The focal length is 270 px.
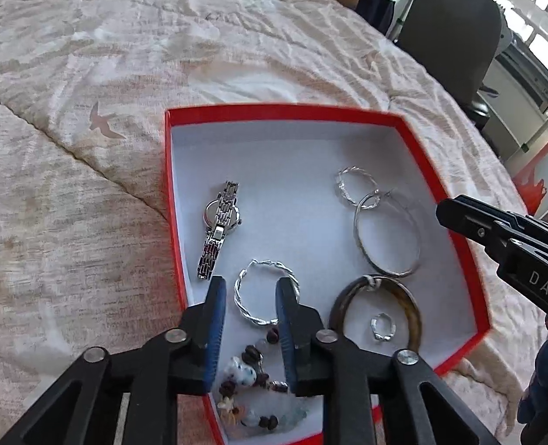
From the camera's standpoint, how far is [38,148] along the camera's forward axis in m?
0.14

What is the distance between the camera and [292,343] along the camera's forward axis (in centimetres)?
7.6

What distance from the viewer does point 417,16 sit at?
2.279 feet

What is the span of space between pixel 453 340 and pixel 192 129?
0.26 metres

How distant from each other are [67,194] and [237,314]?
0.13 meters

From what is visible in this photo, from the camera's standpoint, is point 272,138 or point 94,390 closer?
point 94,390

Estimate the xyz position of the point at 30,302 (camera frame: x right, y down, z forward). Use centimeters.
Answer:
(-13.7, 4.8, 10.1)

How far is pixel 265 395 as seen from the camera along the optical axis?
125mm

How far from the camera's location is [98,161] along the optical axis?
0.498 ft

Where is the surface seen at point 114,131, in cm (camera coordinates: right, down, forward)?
(-11.7, -6.7, 16.5)

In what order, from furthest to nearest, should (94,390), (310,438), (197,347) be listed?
(310,438) > (197,347) > (94,390)

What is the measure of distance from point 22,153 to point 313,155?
9.33 inches

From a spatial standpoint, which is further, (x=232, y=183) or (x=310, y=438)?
(x=232, y=183)

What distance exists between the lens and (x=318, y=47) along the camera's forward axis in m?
0.32

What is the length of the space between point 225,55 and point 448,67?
0.93 metres

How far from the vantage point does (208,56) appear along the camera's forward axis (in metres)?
0.22

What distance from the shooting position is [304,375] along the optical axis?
0.07 m

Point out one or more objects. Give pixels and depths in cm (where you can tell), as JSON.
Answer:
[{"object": "brown bangle", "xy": [411, 311]}, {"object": "large plain hoop", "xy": [388, 237]}, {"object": "small ring", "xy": [383, 326]}, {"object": "red box", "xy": [174, 198]}, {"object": "bead bracelet", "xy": [244, 376]}, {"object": "silver watch", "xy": [220, 231], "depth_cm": 15.9}]
